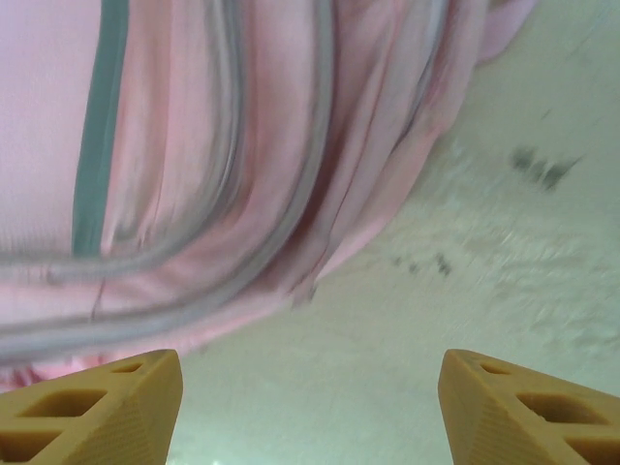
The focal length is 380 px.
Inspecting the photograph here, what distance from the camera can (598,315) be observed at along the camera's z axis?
19.3cm

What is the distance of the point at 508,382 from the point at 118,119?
15.0 centimetres

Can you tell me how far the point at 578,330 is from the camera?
194 mm

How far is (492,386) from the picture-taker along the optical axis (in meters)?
0.072

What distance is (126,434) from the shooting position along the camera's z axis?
0.228ft

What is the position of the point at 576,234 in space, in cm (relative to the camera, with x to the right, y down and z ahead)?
(14.1, 0.2, 20.0)

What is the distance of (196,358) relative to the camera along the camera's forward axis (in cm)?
23.0

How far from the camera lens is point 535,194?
0.675 feet

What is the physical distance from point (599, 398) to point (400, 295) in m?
0.144

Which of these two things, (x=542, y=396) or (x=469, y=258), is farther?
(x=469, y=258)

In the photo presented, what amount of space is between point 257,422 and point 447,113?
21.0 cm

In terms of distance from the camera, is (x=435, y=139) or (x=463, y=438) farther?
(x=435, y=139)

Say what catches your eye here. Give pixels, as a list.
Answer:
- backpack (194, 165)

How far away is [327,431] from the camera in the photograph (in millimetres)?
210

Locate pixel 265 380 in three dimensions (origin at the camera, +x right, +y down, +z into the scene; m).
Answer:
(-0.027, 0.087, 0.220)

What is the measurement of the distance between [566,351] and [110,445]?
0.212 meters

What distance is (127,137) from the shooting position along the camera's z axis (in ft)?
0.468

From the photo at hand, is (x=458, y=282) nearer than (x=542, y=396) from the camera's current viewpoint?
No
